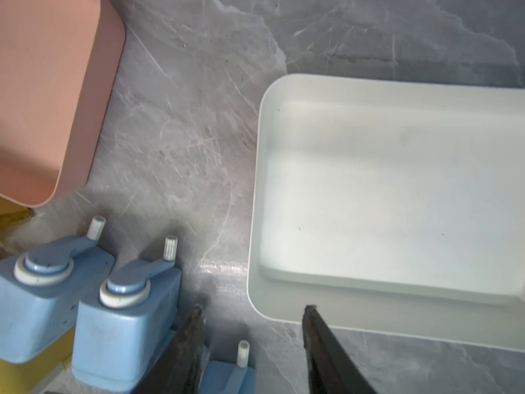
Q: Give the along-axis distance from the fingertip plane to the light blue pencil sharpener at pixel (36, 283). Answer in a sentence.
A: The gripper's remaining advance to be level with the light blue pencil sharpener at pixel (36, 283) is 6 centimetres.
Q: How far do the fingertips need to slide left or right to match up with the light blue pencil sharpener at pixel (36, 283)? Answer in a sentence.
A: To be in line with the light blue pencil sharpener at pixel (36, 283), the fingertips should slide 17 centimetres to the left.
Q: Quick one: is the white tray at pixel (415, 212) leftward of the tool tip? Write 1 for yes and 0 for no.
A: 0
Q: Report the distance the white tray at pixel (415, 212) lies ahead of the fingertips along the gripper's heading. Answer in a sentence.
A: In the pointing direction, the distance still to close between the jaws and the white tray at pixel (415, 212) is 12 centimetres.
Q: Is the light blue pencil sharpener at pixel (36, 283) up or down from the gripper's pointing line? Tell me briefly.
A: Shift down.
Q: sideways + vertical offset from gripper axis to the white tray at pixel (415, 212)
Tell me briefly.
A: Shift 15 centimetres to the right and 2 centimetres down.
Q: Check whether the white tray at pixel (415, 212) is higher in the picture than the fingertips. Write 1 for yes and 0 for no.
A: 1.
